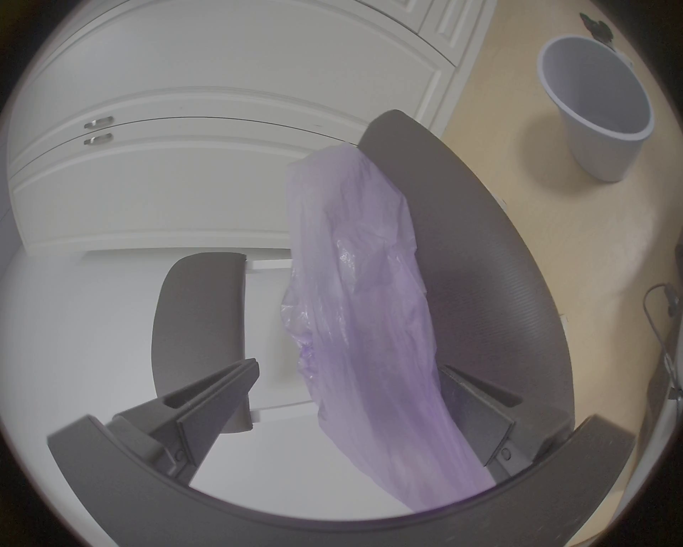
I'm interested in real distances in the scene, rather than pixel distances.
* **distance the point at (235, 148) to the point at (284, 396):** 73.1 centimeters
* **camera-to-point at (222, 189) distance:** 43.0 centimeters
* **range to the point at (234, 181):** 42.7 centimeters
